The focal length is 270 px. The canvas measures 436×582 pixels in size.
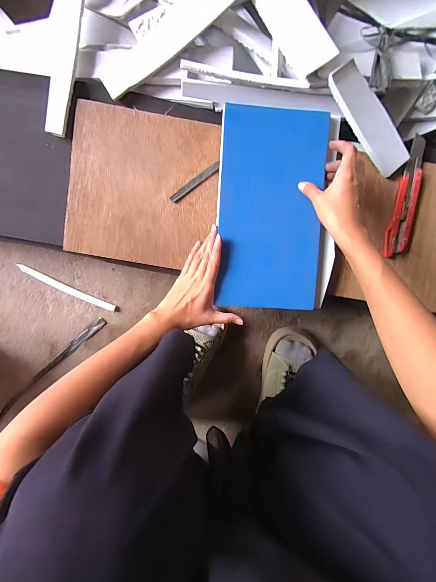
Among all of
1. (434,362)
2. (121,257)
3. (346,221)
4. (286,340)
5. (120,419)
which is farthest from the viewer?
(286,340)

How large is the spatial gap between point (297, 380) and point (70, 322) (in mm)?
431

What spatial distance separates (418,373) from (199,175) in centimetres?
37.6

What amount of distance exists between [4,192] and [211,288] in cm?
37.3

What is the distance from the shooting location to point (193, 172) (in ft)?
1.372

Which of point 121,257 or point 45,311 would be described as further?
point 45,311

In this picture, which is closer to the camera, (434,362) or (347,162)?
(434,362)

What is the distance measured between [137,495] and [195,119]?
471 mm

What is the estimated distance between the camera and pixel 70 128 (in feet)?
1.334

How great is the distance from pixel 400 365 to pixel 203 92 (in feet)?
1.411

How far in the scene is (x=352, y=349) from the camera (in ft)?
1.744

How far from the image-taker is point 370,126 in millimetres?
384

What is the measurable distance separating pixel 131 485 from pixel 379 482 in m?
0.168

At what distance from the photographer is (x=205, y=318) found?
1.305ft

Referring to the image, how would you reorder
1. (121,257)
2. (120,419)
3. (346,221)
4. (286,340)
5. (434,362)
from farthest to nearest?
1. (286,340)
2. (121,257)
3. (346,221)
4. (434,362)
5. (120,419)

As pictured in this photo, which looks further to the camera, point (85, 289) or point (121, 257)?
point (85, 289)

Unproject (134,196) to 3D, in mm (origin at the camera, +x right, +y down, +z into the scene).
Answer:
(-129, -146, 420)

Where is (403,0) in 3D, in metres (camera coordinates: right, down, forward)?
(0.270, -0.423, 0.395)

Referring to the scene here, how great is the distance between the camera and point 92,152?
1.348 ft

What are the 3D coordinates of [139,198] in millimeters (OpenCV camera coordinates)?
(-121, -144, 420)

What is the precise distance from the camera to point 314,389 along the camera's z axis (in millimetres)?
376

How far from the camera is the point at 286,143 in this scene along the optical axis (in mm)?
386

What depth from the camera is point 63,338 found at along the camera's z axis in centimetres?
53.2
